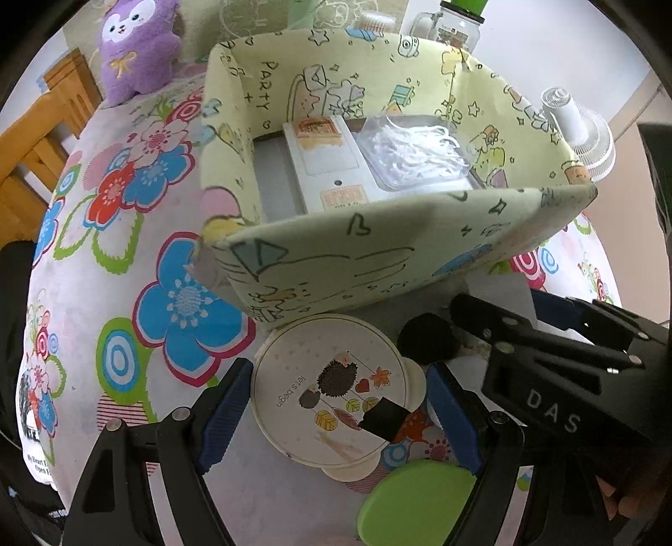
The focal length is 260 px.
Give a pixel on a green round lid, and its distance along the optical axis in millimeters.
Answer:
(415,500), 111 millimeters

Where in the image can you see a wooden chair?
(38,139)

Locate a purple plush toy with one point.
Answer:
[134,45]

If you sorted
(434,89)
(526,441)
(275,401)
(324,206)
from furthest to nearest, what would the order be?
1. (434,89)
2. (324,206)
3. (275,401)
4. (526,441)

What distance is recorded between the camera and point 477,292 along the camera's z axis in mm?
133

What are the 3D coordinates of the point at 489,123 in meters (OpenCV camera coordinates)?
(0.116, -0.130, 0.141)

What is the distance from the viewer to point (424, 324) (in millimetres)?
141

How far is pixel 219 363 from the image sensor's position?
0.128 meters

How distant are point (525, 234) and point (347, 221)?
100 mm

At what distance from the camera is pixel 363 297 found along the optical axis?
0.381 ft

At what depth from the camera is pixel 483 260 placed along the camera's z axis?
0.121 metres

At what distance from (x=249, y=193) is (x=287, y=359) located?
0.074 m

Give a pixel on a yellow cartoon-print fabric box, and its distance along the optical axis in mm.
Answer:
(378, 251), 66 mm

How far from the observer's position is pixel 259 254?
0.051 metres

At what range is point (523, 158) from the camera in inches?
5.06

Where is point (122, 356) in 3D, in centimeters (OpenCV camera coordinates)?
(-13.8, 4.0, 11.8)

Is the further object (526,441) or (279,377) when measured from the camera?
(279,377)

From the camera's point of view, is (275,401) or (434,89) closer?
(275,401)

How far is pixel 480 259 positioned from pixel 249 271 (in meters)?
0.113

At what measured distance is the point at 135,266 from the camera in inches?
5.38

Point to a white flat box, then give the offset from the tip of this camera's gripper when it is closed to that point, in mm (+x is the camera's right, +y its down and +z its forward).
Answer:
(328, 167), offset (-6, -109, 9)

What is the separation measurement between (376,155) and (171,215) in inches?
5.86
